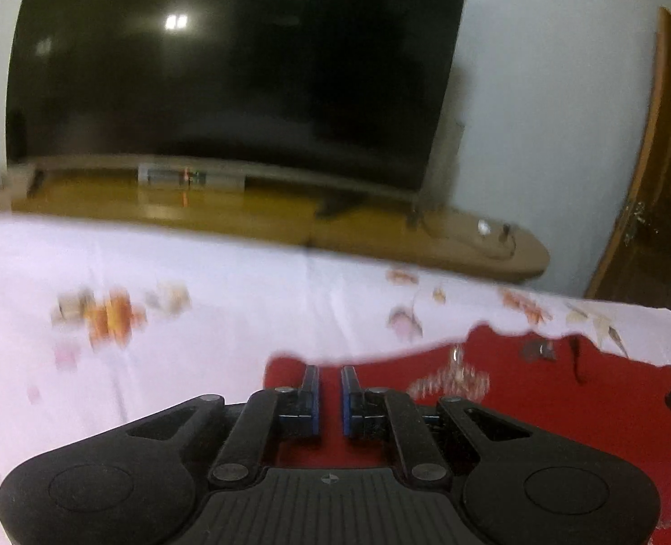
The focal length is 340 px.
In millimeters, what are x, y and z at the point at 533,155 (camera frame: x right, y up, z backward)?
(669, 410, -941)

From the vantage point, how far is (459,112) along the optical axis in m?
0.881

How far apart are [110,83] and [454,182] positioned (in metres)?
0.993

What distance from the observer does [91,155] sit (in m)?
0.597

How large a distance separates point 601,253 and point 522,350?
4.346 ft

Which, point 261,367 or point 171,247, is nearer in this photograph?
point 261,367

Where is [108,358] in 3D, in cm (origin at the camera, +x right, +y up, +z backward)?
(-12.9, -4.7, -15.3)

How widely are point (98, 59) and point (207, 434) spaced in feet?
2.785

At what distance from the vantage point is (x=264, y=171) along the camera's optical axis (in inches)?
26.51

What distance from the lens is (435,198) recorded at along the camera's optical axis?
0.876 meters

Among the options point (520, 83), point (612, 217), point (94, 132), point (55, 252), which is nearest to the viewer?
point (55, 252)

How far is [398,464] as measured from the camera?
6.2 centimetres

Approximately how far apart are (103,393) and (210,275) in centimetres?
12.6

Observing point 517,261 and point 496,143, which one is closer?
point 517,261

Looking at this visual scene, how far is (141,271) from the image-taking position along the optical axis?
0.225 m

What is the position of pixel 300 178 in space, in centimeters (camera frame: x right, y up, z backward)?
(-7.3, 20.1, -68.8)

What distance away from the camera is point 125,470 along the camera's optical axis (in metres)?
0.049

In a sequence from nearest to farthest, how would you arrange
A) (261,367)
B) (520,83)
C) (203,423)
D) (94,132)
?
1. (203,423)
2. (261,367)
3. (94,132)
4. (520,83)

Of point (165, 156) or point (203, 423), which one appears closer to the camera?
point (203, 423)

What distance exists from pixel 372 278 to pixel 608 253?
1311 millimetres

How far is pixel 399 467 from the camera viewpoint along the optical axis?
0.200ft

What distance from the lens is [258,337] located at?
196 millimetres

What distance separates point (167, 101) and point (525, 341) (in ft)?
2.450
